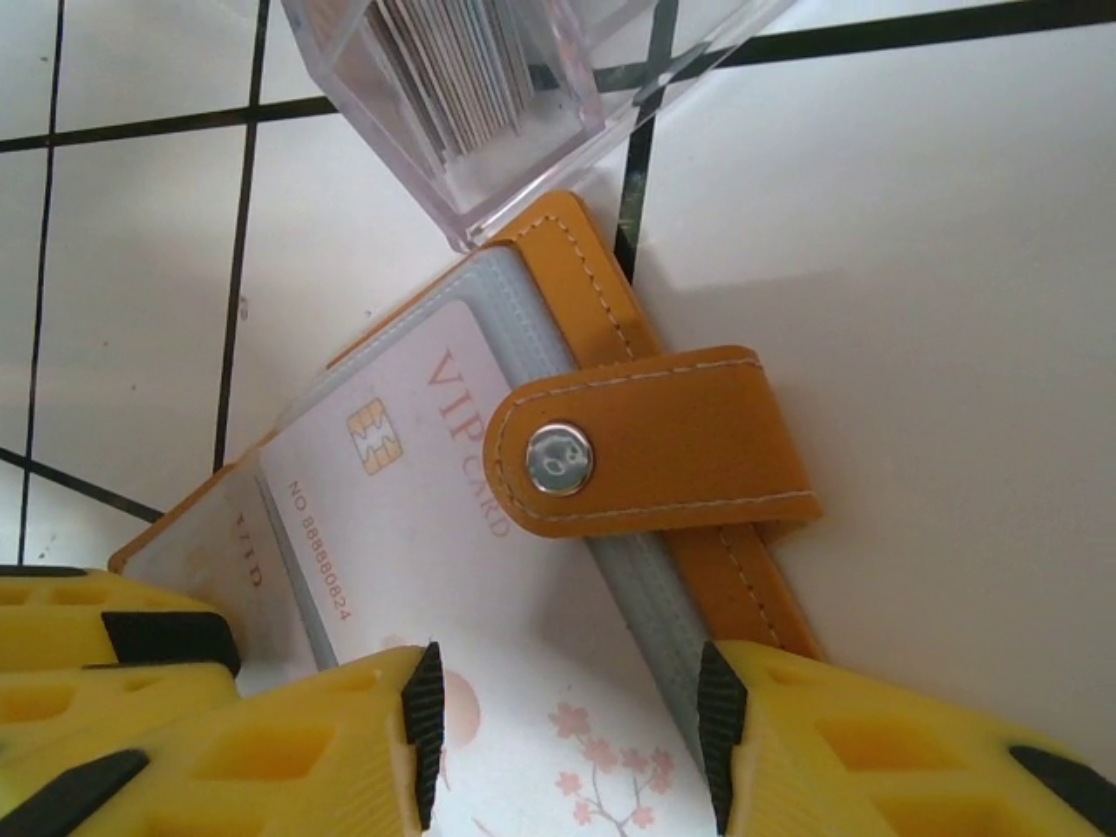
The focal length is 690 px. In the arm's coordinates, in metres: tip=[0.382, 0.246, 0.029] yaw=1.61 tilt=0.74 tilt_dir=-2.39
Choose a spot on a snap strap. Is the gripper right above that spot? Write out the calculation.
Snap strap: at (680, 462)
Where the gripper would land: (601, 665)
Offset right in the image ≈ 0.017 m
Offset up in the image ≈ 0.029 m
Image right, in the arm's axes = (cos(yaw), sin(yaw)) = (cos(1.61), sin(1.61)) = (-0.039, 0.999)
Image up, in the arm's axes = (-sin(yaw), cos(yaw)) = (-0.999, -0.039)
Move = offset right × image right + offset up × image up = 0.017 × (-0.039, 0.999) + 0.029 × (-0.999, -0.039) = (-0.030, 0.016) m
Goal = tip + move = (0.382, 0.246) + (-0.030, 0.016) = (0.352, 0.262) m
Distance to move = √((-0.030)² + 0.016²) = 0.034 m
Lined up (within 0.02 m)? 0.034 ≥ 0.02, so no
